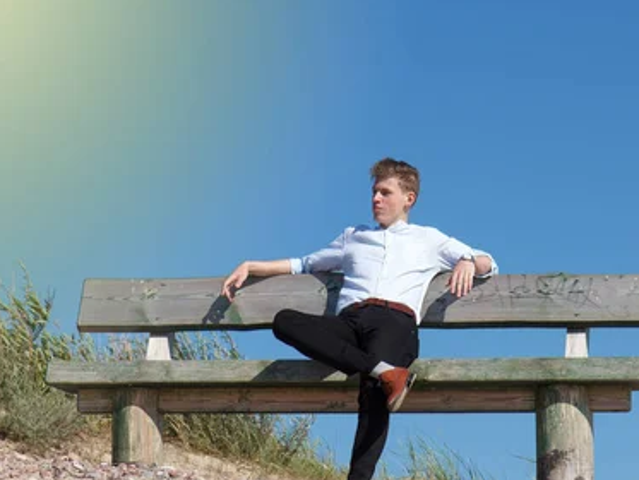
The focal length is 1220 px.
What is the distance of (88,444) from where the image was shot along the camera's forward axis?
937 centimetres

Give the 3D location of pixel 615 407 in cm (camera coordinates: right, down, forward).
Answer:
(166, 94, 675)

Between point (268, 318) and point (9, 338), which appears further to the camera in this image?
point (9, 338)

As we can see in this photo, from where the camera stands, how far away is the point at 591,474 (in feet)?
21.7

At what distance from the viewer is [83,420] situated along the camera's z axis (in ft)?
30.9

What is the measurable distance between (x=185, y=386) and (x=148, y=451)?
1.44 feet

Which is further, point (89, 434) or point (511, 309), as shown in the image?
point (89, 434)

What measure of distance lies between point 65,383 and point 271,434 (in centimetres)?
258

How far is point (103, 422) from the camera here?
9.76 m

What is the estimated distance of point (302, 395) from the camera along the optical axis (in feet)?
23.4

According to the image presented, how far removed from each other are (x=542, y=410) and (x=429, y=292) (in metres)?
0.94

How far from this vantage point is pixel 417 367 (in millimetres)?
6678

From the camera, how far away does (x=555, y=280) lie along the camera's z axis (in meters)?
6.95

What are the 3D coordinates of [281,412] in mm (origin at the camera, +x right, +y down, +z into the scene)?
(-222, 1017, 7236)

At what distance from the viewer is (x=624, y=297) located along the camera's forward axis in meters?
6.82

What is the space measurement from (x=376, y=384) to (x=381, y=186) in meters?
1.25

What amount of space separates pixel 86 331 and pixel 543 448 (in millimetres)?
2963

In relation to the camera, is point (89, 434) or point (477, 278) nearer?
point (477, 278)

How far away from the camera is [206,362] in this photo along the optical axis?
7.10 m

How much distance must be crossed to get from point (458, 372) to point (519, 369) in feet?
1.10

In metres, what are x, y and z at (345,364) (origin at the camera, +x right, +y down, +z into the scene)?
(0.14, 0.66, 6.46)
